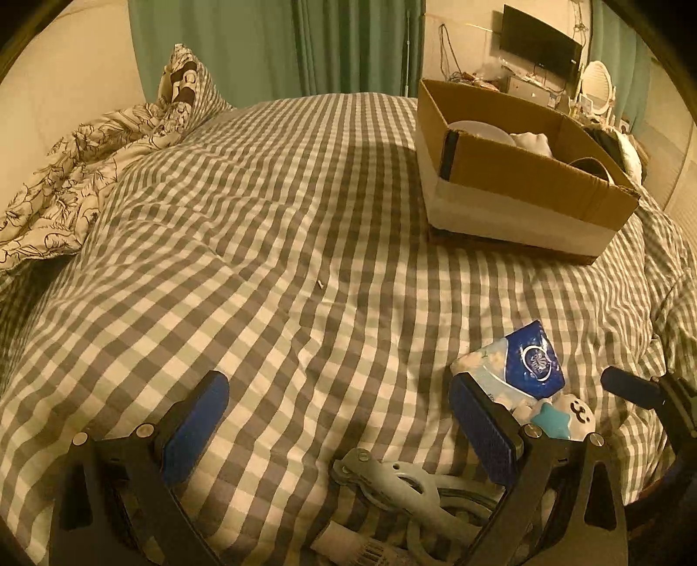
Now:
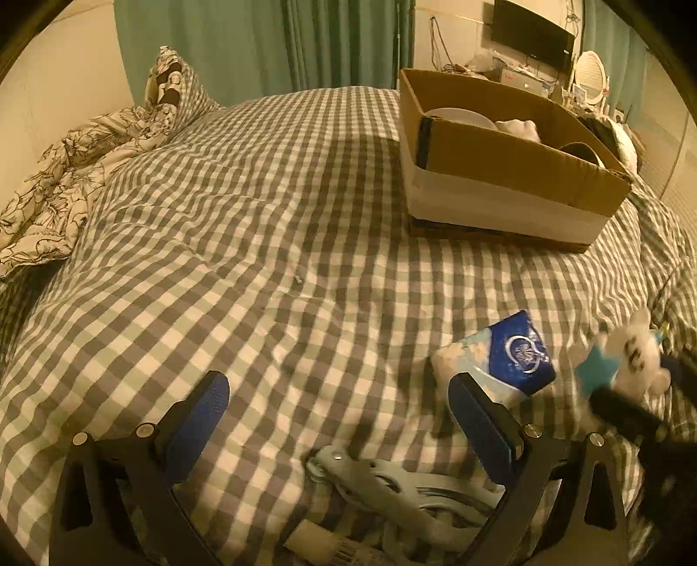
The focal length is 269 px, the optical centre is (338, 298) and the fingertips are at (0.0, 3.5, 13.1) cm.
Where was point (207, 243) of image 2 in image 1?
[227, 244]
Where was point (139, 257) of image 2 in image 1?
[159, 255]
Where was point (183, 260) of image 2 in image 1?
[206, 261]
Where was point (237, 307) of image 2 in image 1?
[263, 310]
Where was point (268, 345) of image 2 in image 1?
[295, 349]
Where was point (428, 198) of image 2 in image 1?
[449, 209]
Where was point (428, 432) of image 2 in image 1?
[447, 435]
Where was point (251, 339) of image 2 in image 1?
[278, 342]
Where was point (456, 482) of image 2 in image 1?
[474, 483]
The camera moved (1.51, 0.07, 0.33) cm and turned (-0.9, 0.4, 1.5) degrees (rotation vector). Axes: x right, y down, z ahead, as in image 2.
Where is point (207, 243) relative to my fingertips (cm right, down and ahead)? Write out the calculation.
Match in image 1: (227, 244)
Lens distortion: too large to triangulate
Estimated depth ≈ 21.0 cm
Right of the camera ≈ -11.3 cm
Down from the camera ≈ -4.7 cm
From the fingertips = (right, down, depth) - fingertips = (-11.3, -4.7, 21.0) - (0.0, 3.5, 13.1) = (-11.3, -8.2, 7.9) cm
Between the fingers? no
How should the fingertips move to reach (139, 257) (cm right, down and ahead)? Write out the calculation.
Match in image 1: (159, 255)
Lens distortion: too large to triangulate
Estimated depth ≈ 15.2 cm
Right of the camera ≈ -14.2 cm
Down from the camera ≈ -2.9 cm
From the fingertips = (right, down, depth) - fingertips = (-14.2, -2.9, 15.2) - (0.0, 3.5, 13.1) = (-14.2, -6.4, 2.1) cm
Between the fingers? no
